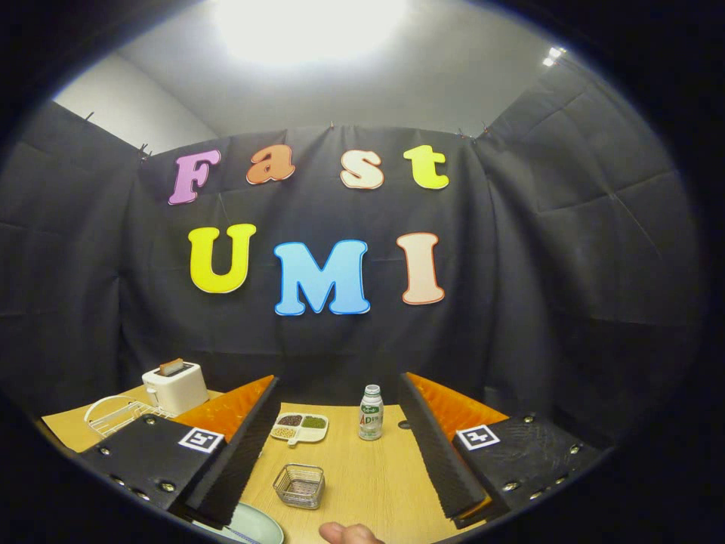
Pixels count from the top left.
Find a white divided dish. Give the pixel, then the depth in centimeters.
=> (x=300, y=428), 55.7 centimetres
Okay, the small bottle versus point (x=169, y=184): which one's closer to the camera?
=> small bottle
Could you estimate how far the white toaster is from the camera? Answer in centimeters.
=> 48.8
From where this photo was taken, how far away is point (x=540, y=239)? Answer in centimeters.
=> 70.1
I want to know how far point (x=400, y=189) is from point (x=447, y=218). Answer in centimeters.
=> 23.3
